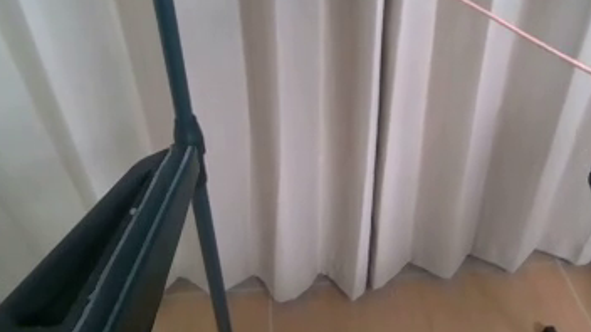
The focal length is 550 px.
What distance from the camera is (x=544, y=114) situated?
1.113 m

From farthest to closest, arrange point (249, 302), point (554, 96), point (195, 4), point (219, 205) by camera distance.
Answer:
1. point (249, 302)
2. point (219, 205)
3. point (554, 96)
4. point (195, 4)

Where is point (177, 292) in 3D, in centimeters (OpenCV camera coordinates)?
(-30.9, 33.6, 148.1)

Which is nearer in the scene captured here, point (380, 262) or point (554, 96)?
point (554, 96)

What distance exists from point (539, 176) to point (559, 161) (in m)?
0.072

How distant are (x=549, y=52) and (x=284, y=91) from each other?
528mm

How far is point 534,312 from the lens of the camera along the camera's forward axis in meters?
1.371

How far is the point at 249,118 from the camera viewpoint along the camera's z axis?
3.613 ft

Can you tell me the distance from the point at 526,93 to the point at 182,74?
80.3cm

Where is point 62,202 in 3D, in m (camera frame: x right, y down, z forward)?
(-0.489, 0.078, 1.216)

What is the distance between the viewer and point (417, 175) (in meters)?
1.237

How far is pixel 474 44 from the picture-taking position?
996 millimetres

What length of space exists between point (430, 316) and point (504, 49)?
711 millimetres

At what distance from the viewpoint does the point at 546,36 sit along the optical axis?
102.6cm

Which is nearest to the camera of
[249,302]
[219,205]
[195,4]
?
[195,4]

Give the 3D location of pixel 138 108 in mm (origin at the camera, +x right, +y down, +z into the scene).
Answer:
(-304, -113, 1117)

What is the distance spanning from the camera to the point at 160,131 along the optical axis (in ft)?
3.696

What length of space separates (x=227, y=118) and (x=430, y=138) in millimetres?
435

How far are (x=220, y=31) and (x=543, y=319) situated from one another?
1069 millimetres

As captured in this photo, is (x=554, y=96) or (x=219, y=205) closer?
(x=554, y=96)

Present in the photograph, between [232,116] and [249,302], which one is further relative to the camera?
[249,302]

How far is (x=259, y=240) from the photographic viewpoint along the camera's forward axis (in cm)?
132.0

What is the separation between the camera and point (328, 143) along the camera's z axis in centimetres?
115.4
